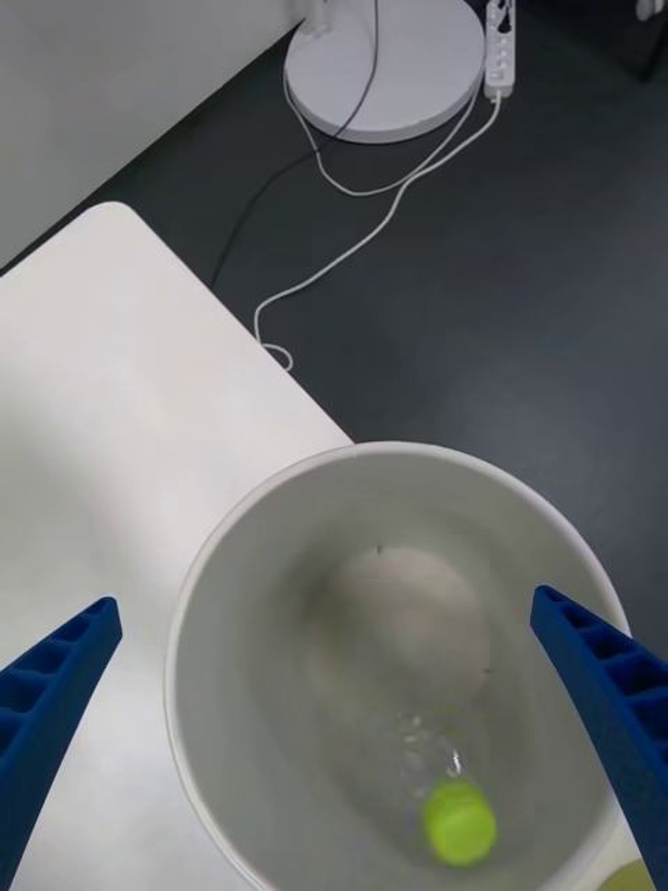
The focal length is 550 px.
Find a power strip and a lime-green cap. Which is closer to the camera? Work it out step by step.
Power strip: pixel (500, 60), depth ~ 148.7 cm
Lime-green cap: pixel (455, 822), depth ~ 24.0 cm
Depths: 24.0 < 148.7
Closer: lime-green cap
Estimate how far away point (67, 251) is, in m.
0.620
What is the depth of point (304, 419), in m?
0.526
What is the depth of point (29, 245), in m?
1.572
